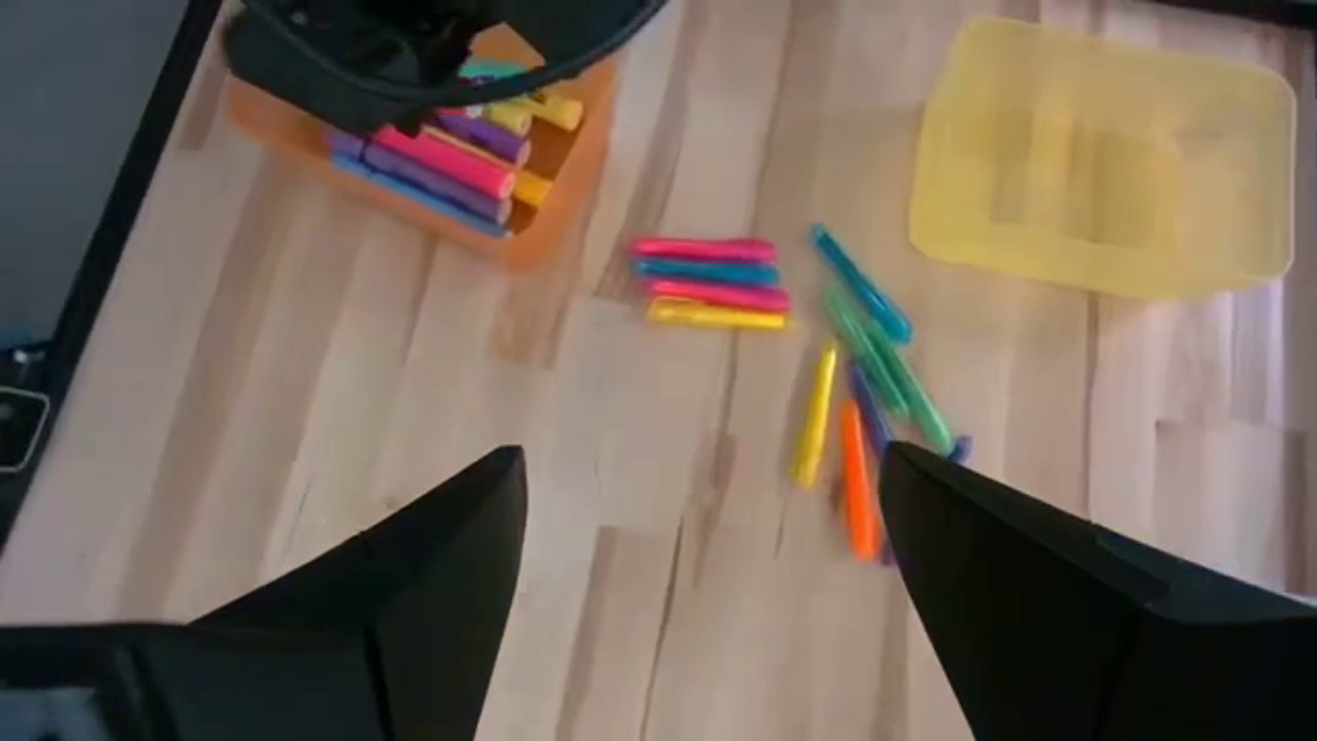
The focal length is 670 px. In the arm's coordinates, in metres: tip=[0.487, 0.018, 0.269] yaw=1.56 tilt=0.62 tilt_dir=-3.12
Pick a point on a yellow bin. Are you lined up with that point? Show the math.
Yellow bin: at (1104, 153)
Spot straight below the gripper: (685, 524)
Offset right in the picture ~ 0.272 m
Offset up in the picture ~ 0.233 m
Picture right, in the arm's axes = (cos(yaw), sin(yaw)) = (cos(1.56), sin(1.56)) = (0.011, 1.000)
Picture up, in the arm's axes = (-sin(yaw), cos(yaw)) = (-1.000, 0.011)
Move = offset right * picture right + offset up * picture up = 0.272 * (0.011, 1.000) + 0.233 * (-1.000, 0.011) = (-0.230, 0.275) m
Goal = tip + move = (0.487, 0.018) + (-0.230, 0.275) = (0.257, 0.293) m
Distance to move = sqrt((-0.230)**2 + 0.275**2) = 0.359 m
Lined up (within 0.02 m)? 0.359 >= 0.02, so no
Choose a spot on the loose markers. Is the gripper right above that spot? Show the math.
Loose markers: at (857, 478)
Spot straight below the gripper: (685, 524)
Offset right in the picture ~ 0.097 m
Offset up in the picture ~ 0.026 m
Picture right, in the arm's axes = (cos(yaw), sin(yaw)) = (cos(1.56), sin(1.56)) = (0.011, 1.000)
Picture up, in the arm's axes = (-sin(yaw), cos(yaw)) = (-1.000, 0.011)
Move = offset right * picture right + offset up * picture up = 0.097 * (0.011, 1.000) + 0.026 * (-1.000, 0.011) = (-0.025, 0.097) m
Goal = tip + move = (0.487, 0.018) + (-0.025, 0.097) = (0.462, 0.115) m
Distance to move = sqrt((-0.025)**2 + 0.097**2) = 0.100 m
Lined up (within 0.02 m)? 0.100 >= 0.02, so no
